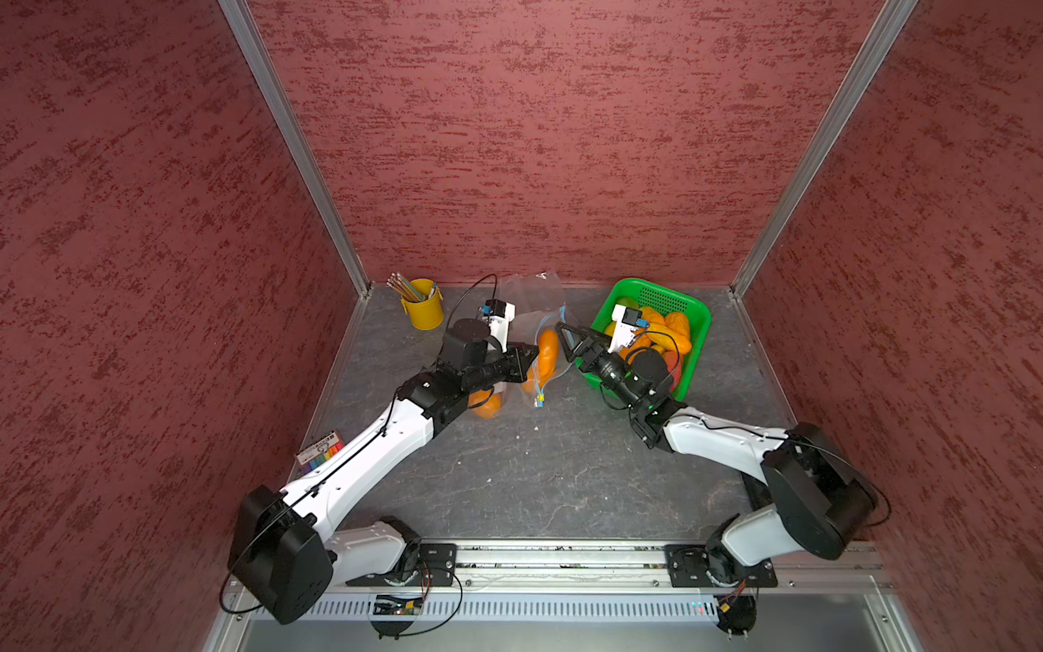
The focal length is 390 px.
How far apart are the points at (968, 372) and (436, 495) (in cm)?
95.7
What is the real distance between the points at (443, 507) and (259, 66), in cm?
96.1
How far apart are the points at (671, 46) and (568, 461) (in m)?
0.878
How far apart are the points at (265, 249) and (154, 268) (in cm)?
25.5
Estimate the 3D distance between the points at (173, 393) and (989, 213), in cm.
126.3
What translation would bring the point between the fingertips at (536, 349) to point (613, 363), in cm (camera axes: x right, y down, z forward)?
13.8, 2.2, -5.2
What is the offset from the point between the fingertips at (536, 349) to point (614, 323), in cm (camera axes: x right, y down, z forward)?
14.3, -5.1, -4.3
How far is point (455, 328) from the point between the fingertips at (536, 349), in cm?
22.4
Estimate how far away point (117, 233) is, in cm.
53.0
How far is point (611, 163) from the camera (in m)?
0.942
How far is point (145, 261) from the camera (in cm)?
56.7
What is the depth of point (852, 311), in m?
0.828
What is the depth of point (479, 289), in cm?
124.9
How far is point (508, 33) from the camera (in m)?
0.743
